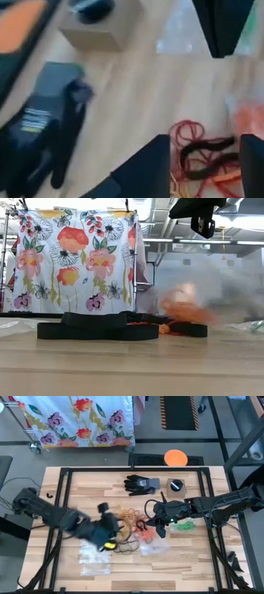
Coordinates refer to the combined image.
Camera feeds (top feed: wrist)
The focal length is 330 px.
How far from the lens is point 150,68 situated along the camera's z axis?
52.6 centimetres

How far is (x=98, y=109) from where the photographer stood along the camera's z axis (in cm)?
52.1

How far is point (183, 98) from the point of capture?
0.47 m

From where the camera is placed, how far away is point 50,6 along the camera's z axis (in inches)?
27.33

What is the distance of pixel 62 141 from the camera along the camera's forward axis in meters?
0.50

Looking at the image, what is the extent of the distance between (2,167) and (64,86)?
14.7 cm

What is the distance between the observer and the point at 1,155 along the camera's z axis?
513 mm

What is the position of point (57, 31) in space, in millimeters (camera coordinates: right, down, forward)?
(-140, -130, 658)

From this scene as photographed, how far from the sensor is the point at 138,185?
0.07 m

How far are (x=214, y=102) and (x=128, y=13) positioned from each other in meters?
0.23

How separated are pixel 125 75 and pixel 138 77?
0.03 metres

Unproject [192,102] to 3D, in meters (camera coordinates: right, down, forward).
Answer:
(0.088, 0.005, 0.464)

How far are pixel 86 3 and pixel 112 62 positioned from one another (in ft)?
0.34

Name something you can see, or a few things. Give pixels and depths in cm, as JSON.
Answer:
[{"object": "small cardboard box", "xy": [93, 36], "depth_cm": 55.7}, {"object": "black glove", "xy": [34, 137], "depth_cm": 51.8}]

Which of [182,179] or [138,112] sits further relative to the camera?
[138,112]

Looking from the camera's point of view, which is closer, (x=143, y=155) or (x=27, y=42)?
(x=143, y=155)

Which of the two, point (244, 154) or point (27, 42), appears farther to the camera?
point (27, 42)

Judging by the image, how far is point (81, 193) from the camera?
0.46m
